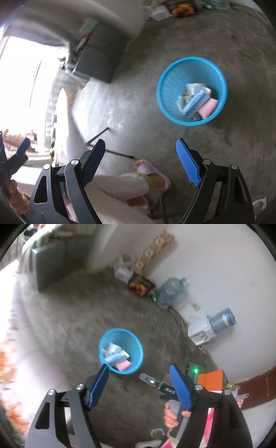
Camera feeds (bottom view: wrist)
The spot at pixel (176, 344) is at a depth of 47.1 in.
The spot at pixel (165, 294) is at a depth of 45.8 in.
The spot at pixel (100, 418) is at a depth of 20.6 in.
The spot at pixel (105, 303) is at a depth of 34.2 in.
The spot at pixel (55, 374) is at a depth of 18.8 in.
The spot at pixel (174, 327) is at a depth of 50.9 in.
